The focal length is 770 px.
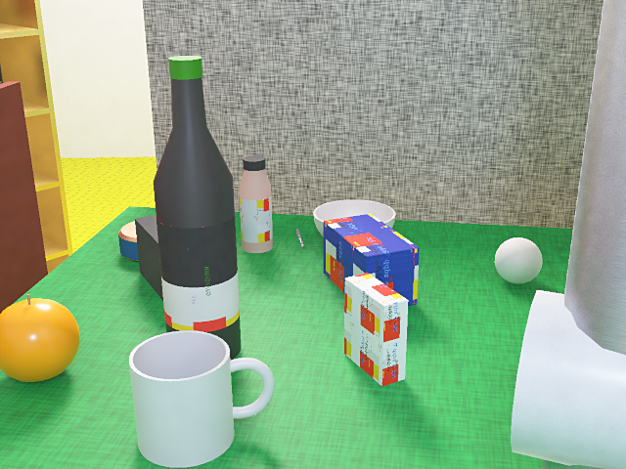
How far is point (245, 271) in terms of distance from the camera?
0.995 m

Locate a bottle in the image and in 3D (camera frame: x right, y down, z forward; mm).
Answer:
(196,218), at (-108, -15, 716)

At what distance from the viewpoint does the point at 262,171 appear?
102.3 cm

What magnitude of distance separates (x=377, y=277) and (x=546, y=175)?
0.526 m

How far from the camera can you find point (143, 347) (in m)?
0.654

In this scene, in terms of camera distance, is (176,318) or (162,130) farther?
(162,130)

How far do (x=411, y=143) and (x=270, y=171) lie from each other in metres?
0.249

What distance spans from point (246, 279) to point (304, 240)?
149 mm

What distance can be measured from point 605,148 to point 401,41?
85.7cm

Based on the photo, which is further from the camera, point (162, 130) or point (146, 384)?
point (162, 130)

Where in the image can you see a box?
(370, 254)

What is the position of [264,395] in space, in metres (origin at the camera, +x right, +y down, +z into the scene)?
(-0.041, 0.138, 0.659)

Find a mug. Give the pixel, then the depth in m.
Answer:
(190, 405), 0.609 m

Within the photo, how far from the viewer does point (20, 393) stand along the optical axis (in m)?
0.733

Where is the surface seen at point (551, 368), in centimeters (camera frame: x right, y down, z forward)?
(13.2, 7.5, 42.8)

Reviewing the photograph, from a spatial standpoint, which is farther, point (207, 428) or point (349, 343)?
point (349, 343)

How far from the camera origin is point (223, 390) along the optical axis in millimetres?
629

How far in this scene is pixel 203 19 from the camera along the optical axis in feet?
4.163

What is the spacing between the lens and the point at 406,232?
3.675 feet

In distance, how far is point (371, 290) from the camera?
2.415 feet
